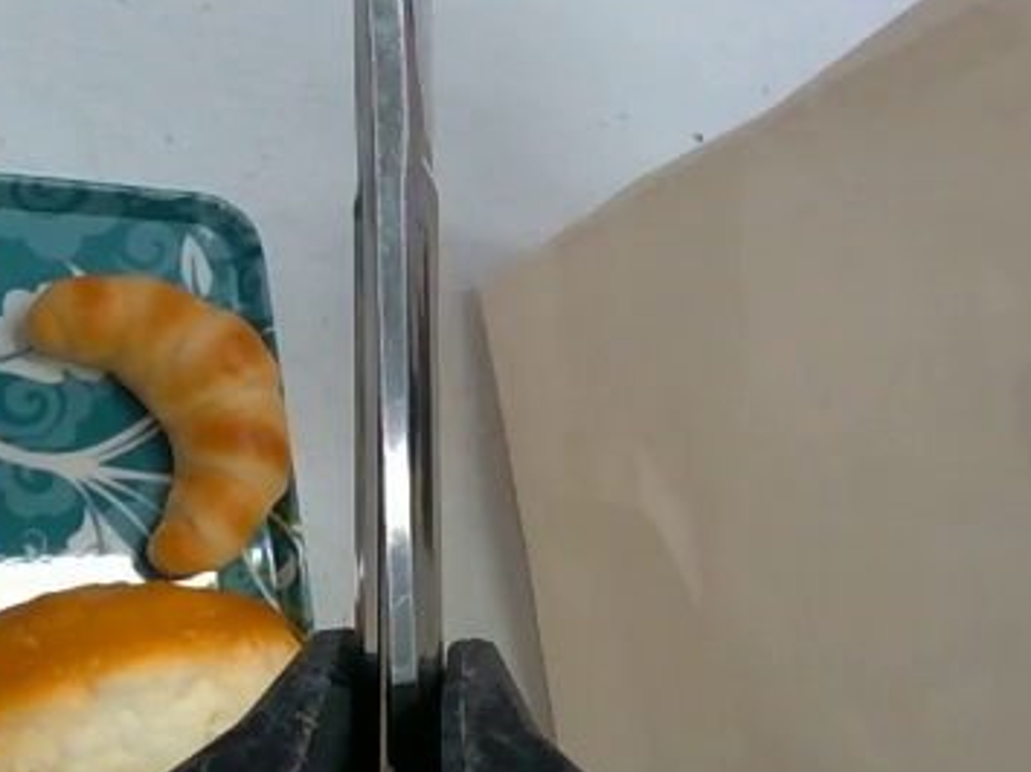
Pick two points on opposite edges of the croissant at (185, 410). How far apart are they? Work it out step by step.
True size: about 10.4 cm
Opposite edges: (112, 277), (251, 531)
Size in the image = sqrt((251 - 112)^2 + (531 - 277)^2) = 290 px
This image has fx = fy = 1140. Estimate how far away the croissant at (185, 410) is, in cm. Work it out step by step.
Distance from the camera = focal length * true size / size in the image = 1140 * 10.4 / 290 = 40.9 cm
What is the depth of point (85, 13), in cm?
45.5
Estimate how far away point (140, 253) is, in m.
0.449
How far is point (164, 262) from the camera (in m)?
0.452
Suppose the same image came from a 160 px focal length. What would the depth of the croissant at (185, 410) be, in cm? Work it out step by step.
Distance from the camera = focal length * true size / size in the image = 160 * 10.4 / 290 = 5.7 cm
